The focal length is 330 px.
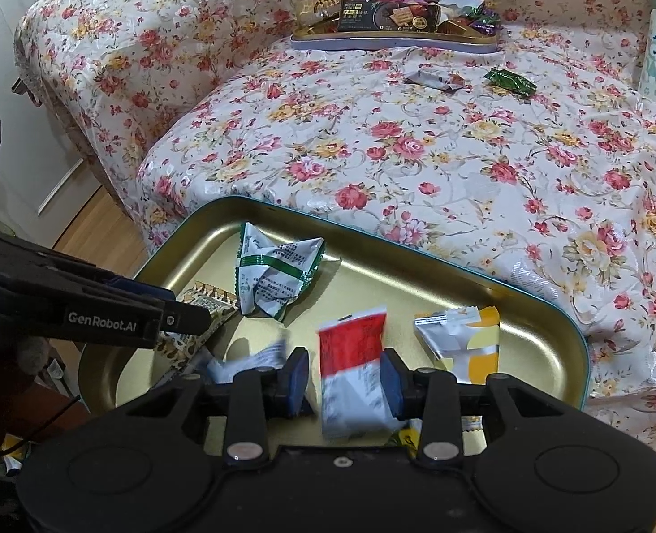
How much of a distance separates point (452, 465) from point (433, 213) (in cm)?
18.4

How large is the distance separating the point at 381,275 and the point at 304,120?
0.186m

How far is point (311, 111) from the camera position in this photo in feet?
1.056

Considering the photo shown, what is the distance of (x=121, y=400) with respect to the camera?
0.212m

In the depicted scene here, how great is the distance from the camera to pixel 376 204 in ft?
0.735

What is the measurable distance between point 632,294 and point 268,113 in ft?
1.217

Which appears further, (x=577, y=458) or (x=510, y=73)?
(x=510, y=73)

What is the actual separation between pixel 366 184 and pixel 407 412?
0.182 metres

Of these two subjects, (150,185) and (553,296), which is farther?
(150,185)

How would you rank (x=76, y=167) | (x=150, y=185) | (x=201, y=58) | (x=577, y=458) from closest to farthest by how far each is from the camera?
(x=577, y=458), (x=150, y=185), (x=201, y=58), (x=76, y=167)

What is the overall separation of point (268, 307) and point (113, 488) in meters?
0.188

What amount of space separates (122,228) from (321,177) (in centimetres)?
136.0

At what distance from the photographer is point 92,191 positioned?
1.437 meters

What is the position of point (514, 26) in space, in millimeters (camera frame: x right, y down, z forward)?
(306, -409, 387)

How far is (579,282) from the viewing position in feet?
0.544

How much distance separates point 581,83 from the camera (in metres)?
0.275

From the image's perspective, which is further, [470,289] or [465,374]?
[470,289]

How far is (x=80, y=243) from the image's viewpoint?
1289 mm

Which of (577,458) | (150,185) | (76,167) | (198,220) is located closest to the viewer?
(577,458)

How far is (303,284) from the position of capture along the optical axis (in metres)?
0.231

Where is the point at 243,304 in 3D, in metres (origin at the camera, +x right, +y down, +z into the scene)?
(-0.060, 0.027, 0.231)

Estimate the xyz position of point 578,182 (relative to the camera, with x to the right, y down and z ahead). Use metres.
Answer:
(0.197, -0.068, 0.204)

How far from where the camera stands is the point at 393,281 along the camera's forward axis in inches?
8.87
